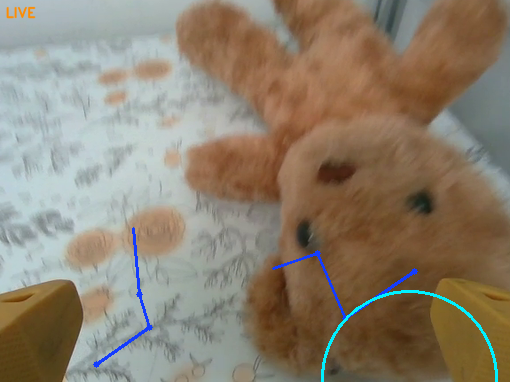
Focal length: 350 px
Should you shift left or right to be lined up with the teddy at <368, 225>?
Right
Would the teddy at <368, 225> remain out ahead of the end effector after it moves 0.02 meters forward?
Yep
